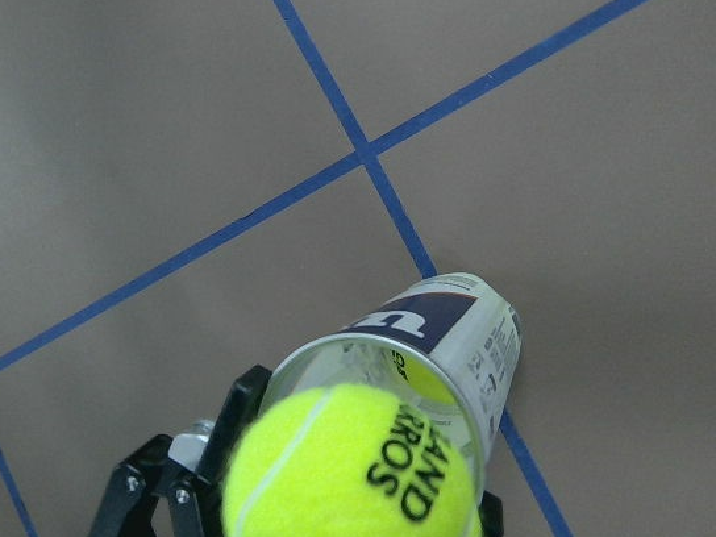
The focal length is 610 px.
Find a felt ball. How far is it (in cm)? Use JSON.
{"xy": [342, 467], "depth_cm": 13.4}
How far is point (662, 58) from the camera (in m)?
0.340
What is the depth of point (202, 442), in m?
0.212
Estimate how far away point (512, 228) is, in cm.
37.2
